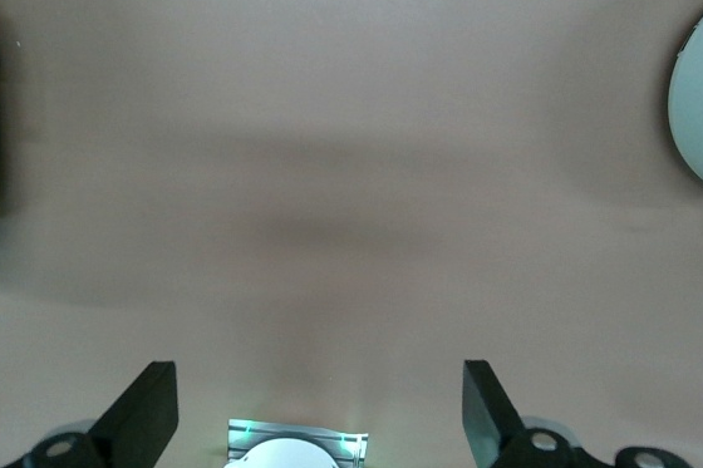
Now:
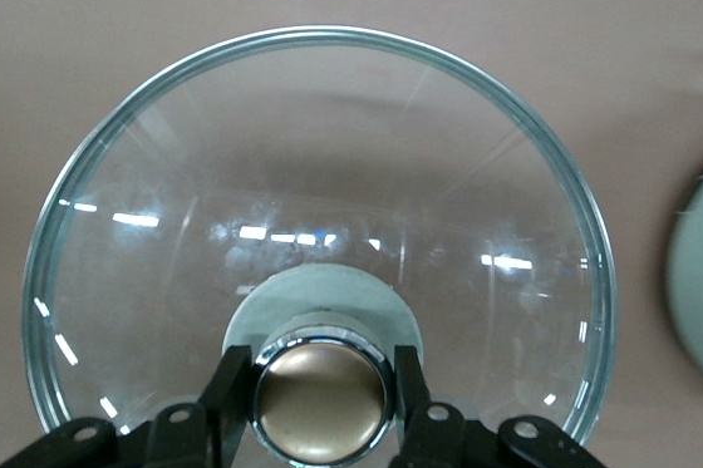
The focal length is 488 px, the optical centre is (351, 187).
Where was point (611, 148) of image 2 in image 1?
[627, 8]
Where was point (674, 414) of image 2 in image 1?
[671, 212]
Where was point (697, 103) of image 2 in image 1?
out of view
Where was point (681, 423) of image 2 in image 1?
[675, 218]
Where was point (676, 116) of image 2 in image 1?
out of view
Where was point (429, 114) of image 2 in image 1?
out of view
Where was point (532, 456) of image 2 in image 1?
on the gripper
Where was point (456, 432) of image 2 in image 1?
on the gripper
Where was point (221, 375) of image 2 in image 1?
on the gripper
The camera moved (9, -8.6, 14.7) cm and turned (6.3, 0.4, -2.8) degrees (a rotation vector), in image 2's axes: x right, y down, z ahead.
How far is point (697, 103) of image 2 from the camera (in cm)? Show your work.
Same point in image 1: out of view, so can't triangulate
Depth by eye ≈ 36.5 cm
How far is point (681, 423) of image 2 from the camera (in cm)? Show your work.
Same point in image 1: (675, 218)
Lens distortion: small
Without the rotation = (675, 218) rotated by (-6.3, -0.4, 2.8) degrees = (672, 288)
Disparity in y = 288 − 423 = -135 px
Pixels from centre = 288 − 187 = 101 px
Depth = (focal length × move down − pixels from centre × move ahead) ÷ disparity = (488 × (-8.6) − 101 × 14.7) ÷ (-135) = (-4196.8 − 1484.7) ÷ (-135) = -5681.5 ÷ (-135) = 42.1 cm
